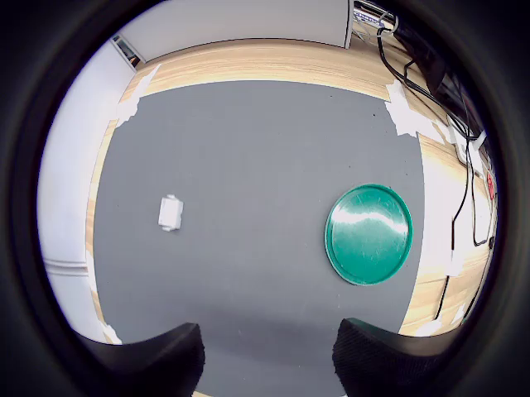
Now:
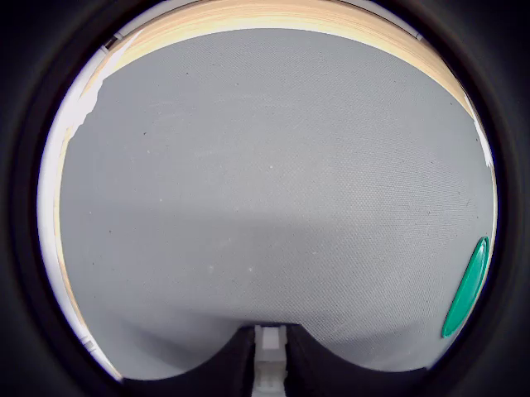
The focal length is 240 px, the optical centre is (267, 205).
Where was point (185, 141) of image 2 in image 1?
[177, 134]
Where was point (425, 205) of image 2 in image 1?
[268, 154]
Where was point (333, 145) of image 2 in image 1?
[224, 133]
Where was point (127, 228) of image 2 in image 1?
[150, 165]
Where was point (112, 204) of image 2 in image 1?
[145, 157]
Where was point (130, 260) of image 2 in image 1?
[147, 178]
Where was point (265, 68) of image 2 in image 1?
[209, 105]
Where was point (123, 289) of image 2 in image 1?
[139, 193]
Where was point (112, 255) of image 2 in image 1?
[139, 178]
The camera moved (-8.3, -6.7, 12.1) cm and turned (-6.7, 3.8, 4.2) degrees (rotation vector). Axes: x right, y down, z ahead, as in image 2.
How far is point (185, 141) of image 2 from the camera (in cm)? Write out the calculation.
Match in image 1: (177, 134)
Lens distortion: too large to triangulate
Depth by eye ≈ 8.1 cm
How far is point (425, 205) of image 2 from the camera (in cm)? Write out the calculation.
Match in image 1: (268, 154)
Lens distortion: too large to triangulate
Depth by eye ≈ 7.4 cm
